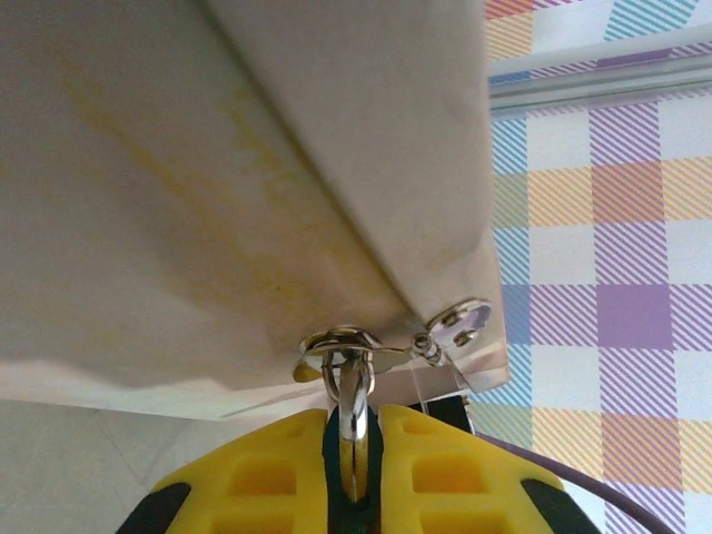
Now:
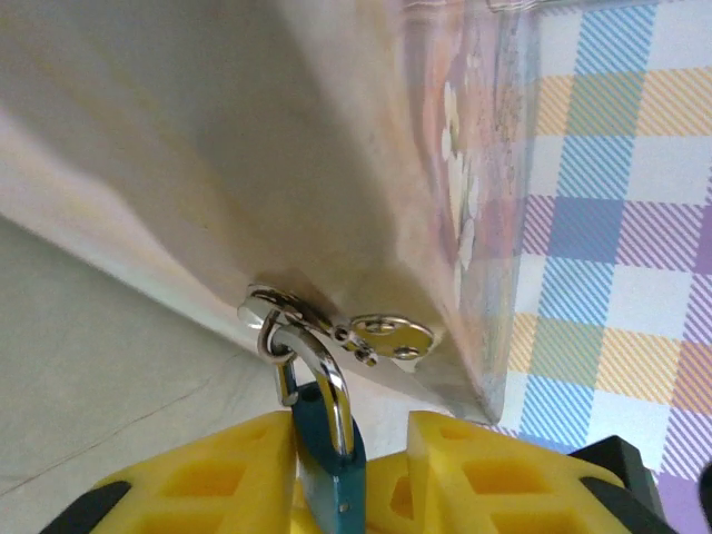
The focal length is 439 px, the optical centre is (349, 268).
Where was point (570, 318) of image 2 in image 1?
[499, 401]
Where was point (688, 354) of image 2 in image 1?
[609, 425]
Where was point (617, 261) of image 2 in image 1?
[533, 342]
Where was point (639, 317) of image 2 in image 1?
[560, 394]
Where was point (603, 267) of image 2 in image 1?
[521, 348]
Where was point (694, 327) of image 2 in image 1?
[609, 398]
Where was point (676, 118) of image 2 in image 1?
[559, 210]
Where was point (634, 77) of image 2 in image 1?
[519, 177]
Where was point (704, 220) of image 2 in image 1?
[598, 298]
